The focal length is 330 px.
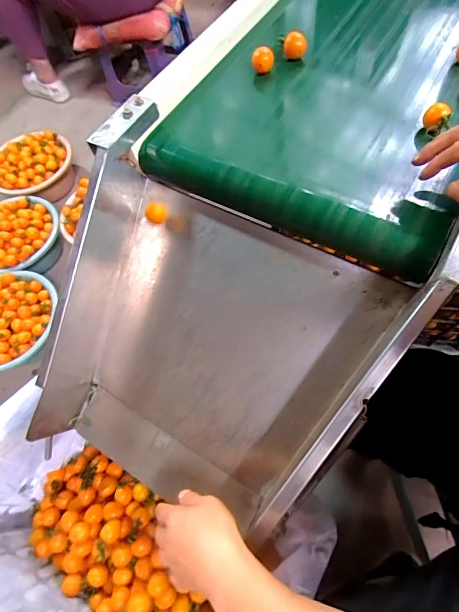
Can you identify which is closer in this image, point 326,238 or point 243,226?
point 326,238

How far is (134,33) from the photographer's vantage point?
3.457ft

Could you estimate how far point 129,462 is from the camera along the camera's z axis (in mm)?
479

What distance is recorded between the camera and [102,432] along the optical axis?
497 millimetres

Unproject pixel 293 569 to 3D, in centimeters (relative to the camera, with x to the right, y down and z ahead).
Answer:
(8.7, 35.2, 43.1)

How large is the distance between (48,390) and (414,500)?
664 mm

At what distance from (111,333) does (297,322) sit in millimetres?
272

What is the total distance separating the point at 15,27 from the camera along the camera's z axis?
121.7 centimetres

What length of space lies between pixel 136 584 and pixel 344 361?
0.478 meters

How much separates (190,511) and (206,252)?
1.026 feet

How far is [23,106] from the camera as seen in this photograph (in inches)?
53.58

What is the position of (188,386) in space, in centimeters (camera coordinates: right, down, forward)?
(-5.3, 11.0, 45.3)

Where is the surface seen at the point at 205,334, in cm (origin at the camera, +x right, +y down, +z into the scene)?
(-2.9, 3.8, 44.3)

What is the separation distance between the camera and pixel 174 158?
47.5 centimetres

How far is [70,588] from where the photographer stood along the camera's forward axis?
554 mm

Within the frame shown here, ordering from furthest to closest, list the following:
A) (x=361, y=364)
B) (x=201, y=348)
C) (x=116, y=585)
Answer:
(x=116, y=585)
(x=201, y=348)
(x=361, y=364)

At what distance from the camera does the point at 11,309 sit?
83.1cm

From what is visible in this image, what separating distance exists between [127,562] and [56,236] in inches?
31.46

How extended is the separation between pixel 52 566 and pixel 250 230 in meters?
0.658

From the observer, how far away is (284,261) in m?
0.430

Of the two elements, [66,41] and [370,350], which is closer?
[370,350]

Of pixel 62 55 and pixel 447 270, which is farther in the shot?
pixel 62 55

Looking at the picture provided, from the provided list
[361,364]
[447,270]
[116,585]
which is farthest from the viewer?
[116,585]
